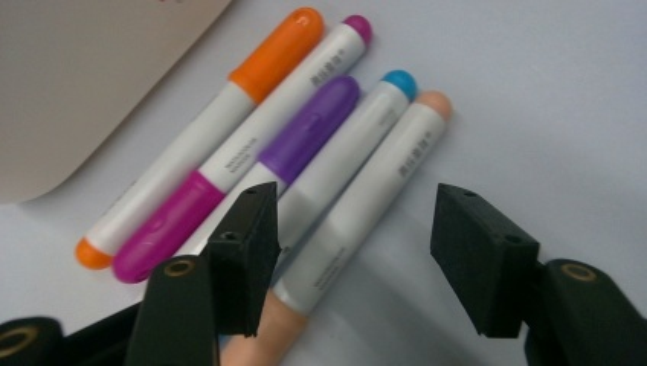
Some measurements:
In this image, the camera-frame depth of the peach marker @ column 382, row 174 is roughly 11.4 centimetres.
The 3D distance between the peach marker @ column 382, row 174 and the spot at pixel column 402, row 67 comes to 5.4 centimetres.
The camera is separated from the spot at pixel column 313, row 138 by 12.2 centimetres.
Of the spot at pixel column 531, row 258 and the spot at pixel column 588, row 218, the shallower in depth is the spot at pixel column 531, row 258.
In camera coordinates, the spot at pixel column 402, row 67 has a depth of 14.0 centimetres.
